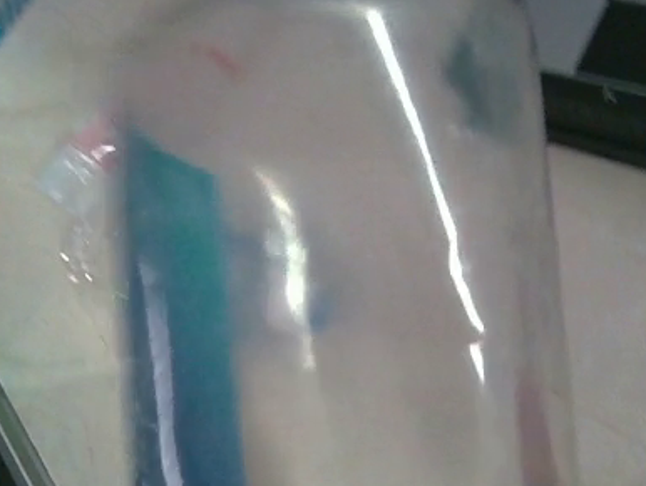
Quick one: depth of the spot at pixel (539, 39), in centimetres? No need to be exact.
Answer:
31
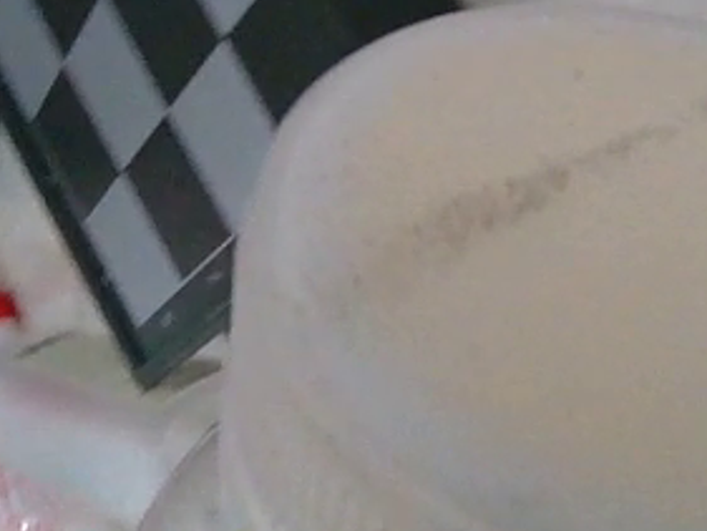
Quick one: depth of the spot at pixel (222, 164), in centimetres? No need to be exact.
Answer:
28
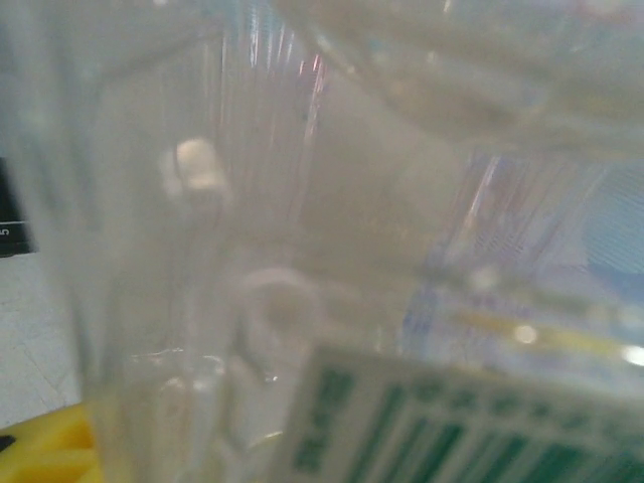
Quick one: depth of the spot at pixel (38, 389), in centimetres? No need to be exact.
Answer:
28
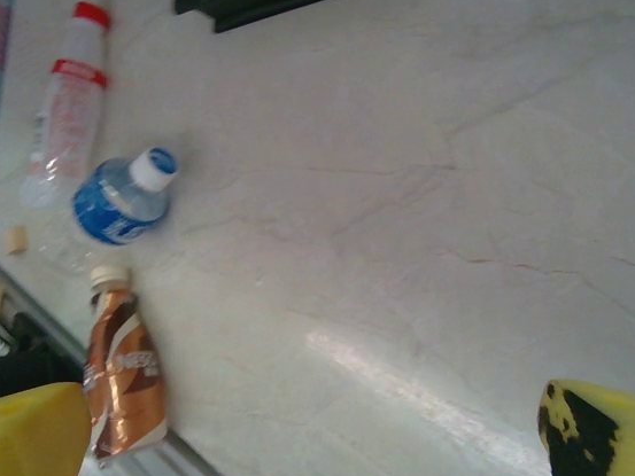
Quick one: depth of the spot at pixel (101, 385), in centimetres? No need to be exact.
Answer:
36
